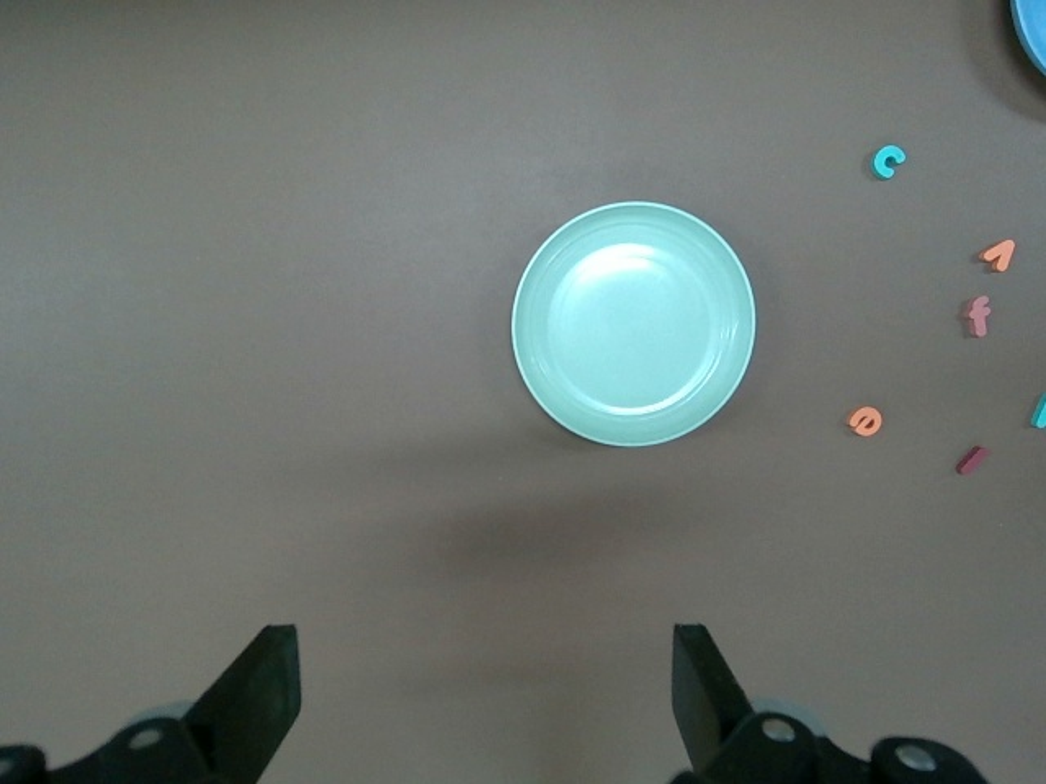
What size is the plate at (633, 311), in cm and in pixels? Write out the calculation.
True size ≈ 19.7 cm
Edges: (633, 203), (633, 445)
Apparent size = 445 - 203 = 242 px
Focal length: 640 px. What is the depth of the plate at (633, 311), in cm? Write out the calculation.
Depth = focal length · true size / apparent size = 640 · 19.7 / 242 = 52.1 cm
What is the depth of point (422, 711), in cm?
59.4
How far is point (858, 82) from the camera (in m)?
0.505
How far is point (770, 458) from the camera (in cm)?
55.3
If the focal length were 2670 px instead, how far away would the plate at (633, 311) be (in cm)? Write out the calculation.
Depth = focal length · true size / apparent size = 2670 · 19.7 / 242 = 217.4 cm
